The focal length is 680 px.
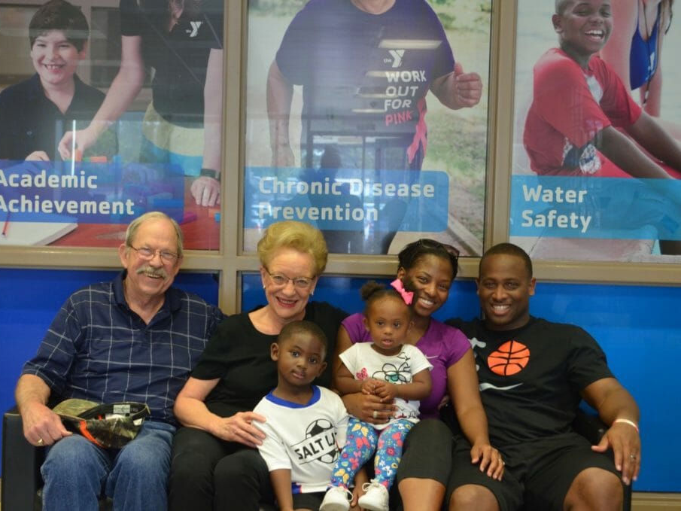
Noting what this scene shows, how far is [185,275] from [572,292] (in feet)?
6.02

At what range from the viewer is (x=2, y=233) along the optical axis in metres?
3.17

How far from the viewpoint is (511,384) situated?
2.69m

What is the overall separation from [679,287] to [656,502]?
40.5 inches

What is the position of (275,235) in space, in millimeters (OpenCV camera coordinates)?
(-262, -82, 2743)

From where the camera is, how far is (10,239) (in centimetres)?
317

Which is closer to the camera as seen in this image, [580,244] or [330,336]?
[330,336]

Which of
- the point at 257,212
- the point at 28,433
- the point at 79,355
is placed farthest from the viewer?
the point at 257,212

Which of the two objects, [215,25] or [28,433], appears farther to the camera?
[215,25]

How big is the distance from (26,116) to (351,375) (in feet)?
6.41

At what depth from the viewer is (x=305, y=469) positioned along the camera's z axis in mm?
2361

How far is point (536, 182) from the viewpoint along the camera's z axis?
3.19 m

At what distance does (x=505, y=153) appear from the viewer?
10.3 feet

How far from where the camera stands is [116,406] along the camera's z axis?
7.92 feet

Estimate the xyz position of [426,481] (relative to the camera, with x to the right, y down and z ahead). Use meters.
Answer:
(0.28, 0.75, 2.24)

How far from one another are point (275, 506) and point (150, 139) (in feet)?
5.80

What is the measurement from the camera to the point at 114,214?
319 cm

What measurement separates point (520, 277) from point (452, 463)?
0.80m

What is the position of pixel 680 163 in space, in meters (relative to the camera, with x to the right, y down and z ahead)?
(1.60, -0.43, 3.20)

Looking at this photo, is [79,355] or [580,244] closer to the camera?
[79,355]

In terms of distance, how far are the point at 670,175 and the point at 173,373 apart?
243cm

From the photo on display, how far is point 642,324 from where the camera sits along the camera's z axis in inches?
128

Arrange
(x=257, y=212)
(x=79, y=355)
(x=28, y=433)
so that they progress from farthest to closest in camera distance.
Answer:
(x=257, y=212), (x=79, y=355), (x=28, y=433)
